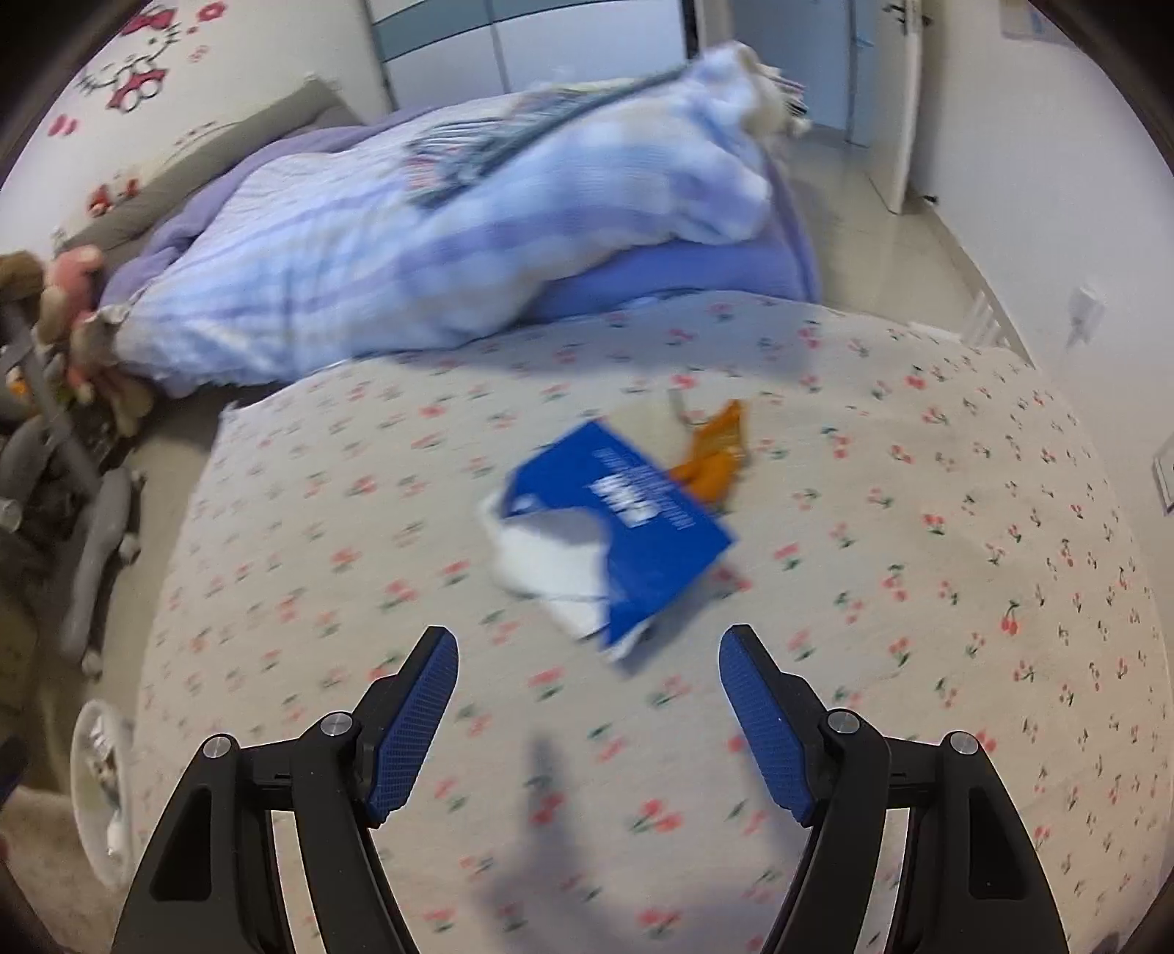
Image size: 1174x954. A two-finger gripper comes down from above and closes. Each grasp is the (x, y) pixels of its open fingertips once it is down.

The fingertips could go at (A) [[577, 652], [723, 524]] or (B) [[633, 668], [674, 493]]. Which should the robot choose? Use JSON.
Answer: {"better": "A", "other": "finger_hits_object"}

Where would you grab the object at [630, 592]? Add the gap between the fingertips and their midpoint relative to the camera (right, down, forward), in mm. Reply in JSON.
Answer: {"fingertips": [[569, 621], [734, 528]], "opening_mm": 79, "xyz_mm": [26, 23, 180]}

